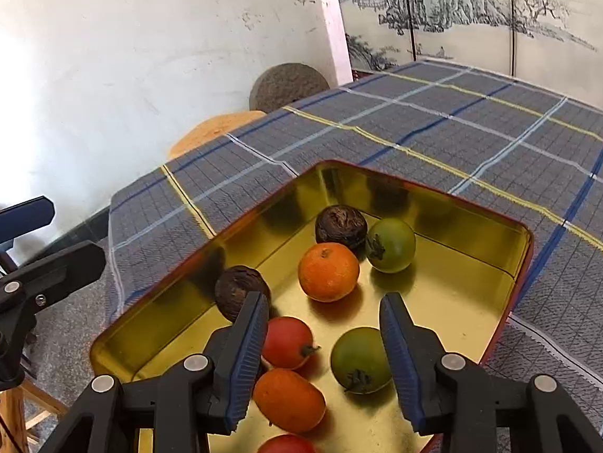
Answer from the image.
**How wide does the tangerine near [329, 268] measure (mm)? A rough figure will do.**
39

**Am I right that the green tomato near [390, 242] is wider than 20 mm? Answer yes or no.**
Yes.

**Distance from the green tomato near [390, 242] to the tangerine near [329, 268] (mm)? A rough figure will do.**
42

